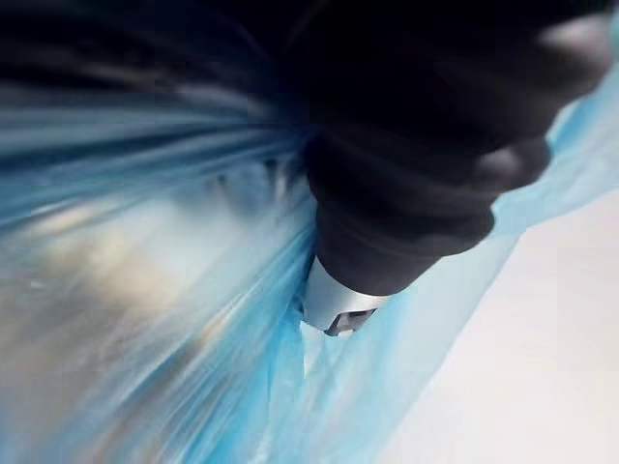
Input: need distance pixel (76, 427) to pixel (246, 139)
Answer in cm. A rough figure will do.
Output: 10 centimetres.
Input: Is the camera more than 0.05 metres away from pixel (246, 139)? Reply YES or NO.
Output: YES.
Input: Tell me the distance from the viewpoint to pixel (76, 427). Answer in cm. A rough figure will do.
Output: 9 centimetres.
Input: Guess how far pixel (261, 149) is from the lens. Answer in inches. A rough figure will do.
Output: 3 inches.
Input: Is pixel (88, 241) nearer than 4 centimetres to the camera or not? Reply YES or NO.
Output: NO.
